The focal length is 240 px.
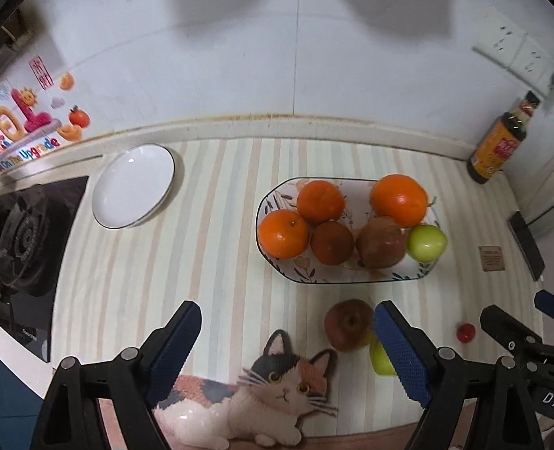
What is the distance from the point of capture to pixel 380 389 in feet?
0.807

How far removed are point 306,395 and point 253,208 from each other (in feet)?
0.900

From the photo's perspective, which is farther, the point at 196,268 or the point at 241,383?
the point at 196,268

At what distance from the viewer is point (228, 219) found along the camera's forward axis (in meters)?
0.361

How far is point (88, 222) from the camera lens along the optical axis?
367 mm

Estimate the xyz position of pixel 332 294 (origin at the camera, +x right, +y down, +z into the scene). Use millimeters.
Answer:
(73, 92, 309)

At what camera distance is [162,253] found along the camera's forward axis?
33.8cm

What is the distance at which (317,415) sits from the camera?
236mm

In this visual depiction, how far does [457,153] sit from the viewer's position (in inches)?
15.99

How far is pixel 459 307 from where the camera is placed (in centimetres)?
28.7

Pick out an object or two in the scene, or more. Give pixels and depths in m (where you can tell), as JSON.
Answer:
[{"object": "black stove", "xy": [19, 243]}, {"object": "green apple", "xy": [380, 359], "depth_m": 0.227}, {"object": "white plate", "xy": [133, 186], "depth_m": 0.386}, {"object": "patterned oval dish", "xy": [324, 277], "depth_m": 0.298}, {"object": "reddish-brown apple", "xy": [348, 325], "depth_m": 0.240}]

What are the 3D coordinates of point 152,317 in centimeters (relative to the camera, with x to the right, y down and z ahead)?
(-17.8, 12.9, 29.6)

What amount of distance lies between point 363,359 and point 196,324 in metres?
0.255

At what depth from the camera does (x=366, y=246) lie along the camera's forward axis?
0.929 ft

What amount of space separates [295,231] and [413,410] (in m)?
0.306

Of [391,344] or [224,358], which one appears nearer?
[391,344]

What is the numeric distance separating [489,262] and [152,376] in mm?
496

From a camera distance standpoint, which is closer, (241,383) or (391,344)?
(391,344)
